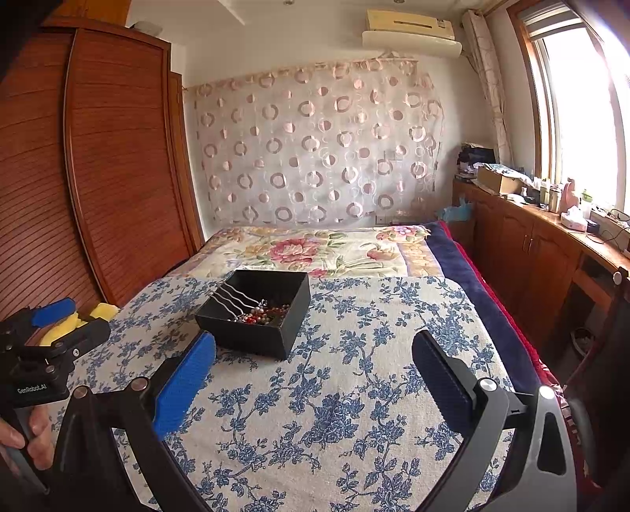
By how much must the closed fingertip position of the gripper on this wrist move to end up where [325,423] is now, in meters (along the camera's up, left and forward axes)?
(-0.121, -0.010, 0.077)

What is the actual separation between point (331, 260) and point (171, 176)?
1.040 meters

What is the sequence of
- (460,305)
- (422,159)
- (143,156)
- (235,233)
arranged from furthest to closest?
(422,159)
(235,233)
(143,156)
(460,305)

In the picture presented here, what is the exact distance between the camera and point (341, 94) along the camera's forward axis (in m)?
1.678

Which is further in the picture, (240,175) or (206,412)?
(240,175)

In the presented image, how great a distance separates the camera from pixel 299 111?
5.867 ft

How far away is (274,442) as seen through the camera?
18.9cm

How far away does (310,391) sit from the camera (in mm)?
244

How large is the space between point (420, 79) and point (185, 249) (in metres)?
2.304

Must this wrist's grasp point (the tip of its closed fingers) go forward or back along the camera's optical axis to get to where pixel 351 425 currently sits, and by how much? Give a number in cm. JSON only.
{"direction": "forward", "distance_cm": 7.2}

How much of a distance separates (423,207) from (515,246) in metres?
1.037

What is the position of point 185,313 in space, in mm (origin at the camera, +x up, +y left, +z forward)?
(-86, 234, 393)

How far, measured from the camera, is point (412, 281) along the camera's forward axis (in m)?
0.415

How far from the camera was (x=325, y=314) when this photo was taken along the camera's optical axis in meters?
0.365

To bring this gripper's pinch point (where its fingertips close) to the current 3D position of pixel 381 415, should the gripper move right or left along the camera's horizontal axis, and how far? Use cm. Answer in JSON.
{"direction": "right", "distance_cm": 6.8}

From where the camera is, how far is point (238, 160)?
2037mm

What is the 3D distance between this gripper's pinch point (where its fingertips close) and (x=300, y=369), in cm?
17.1

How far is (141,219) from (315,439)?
4.026ft

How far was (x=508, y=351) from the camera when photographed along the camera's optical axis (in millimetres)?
513

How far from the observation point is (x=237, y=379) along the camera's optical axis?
10.39 inches

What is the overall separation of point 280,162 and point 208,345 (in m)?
2.159

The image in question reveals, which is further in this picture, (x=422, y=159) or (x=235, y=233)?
(x=422, y=159)

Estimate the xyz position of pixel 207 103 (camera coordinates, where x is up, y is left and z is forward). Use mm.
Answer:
(1556, 1015, 1774)

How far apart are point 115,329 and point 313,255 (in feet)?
3.236

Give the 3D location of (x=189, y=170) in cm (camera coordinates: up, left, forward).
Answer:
(94.8, 124.0, 205.5)

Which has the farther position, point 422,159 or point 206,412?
point 422,159

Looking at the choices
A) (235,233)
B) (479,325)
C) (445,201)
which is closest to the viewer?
(479,325)
